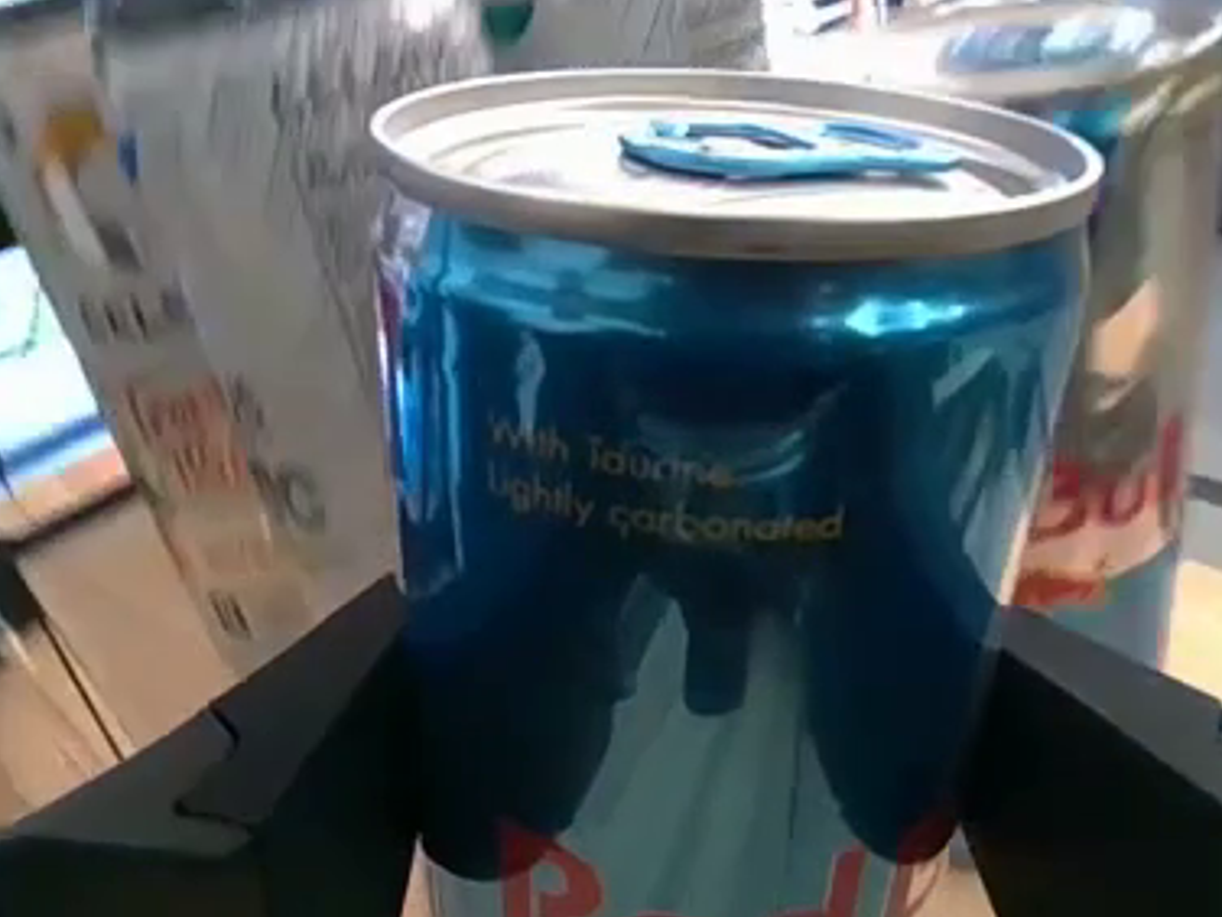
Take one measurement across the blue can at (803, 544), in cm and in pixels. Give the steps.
Real size ~ 4.6 cm
Edges: (404, 544), (1025, 544)
Size in pixels = 1025 - 404 = 621 px
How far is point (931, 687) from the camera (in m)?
0.08
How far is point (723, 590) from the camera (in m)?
0.07
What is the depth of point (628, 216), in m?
0.06
